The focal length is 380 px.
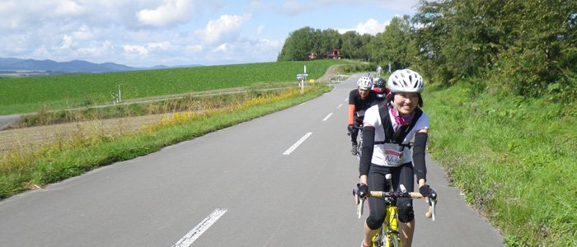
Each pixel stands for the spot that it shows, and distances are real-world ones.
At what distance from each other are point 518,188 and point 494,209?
23.9 inches

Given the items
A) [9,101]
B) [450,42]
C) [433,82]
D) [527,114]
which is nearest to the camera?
[527,114]

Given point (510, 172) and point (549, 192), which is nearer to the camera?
point (549, 192)

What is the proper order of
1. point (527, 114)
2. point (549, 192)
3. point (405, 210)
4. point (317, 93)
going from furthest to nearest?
1. point (317, 93)
2. point (527, 114)
3. point (549, 192)
4. point (405, 210)

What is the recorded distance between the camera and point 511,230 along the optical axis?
12.5 ft

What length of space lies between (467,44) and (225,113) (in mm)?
11994

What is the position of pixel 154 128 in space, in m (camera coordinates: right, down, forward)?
(-4.34, 0.15, 12.20)

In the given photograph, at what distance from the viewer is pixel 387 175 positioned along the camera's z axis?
3.01m

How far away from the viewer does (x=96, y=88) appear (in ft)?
169

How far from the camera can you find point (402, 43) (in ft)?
186

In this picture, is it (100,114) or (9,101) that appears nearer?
(100,114)

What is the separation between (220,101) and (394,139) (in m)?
25.9

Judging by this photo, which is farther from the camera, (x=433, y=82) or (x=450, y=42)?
(x=433, y=82)

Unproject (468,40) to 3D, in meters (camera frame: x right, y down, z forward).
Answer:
(8.75, -4.02, 18.27)

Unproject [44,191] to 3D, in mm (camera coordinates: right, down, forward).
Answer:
(-3633, 1011, 5590)

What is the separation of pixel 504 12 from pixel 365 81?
35.8 ft

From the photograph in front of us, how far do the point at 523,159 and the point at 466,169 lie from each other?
4.07 ft

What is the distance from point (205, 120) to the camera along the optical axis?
14.1m

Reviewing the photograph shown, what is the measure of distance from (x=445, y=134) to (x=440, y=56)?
48.6 feet

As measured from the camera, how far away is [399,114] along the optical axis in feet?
9.45

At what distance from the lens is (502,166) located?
19.5 feet

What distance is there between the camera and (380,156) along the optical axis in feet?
10.0

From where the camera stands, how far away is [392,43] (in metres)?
59.0
